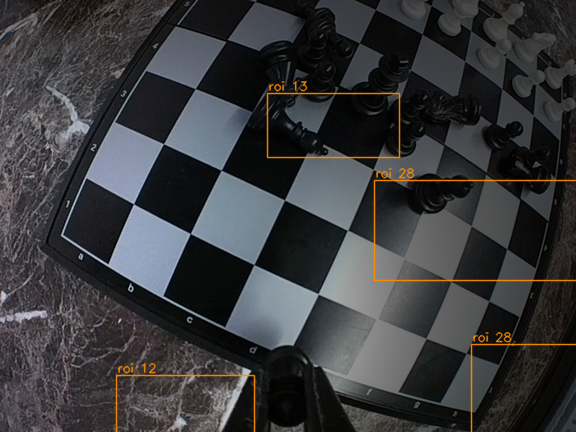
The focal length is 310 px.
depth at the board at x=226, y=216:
13.5 centimetres
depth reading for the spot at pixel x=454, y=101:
13.5 centimetres
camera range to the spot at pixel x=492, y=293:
14.1 centimetres
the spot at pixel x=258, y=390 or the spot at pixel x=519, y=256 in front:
The spot at pixel x=258, y=390
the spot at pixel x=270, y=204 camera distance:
13.7 centimetres
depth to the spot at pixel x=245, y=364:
13.2 centimetres
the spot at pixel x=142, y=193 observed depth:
13.4 centimetres
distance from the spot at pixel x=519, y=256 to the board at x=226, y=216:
16.7 centimetres
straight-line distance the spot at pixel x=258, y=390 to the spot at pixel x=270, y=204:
8.2 centimetres
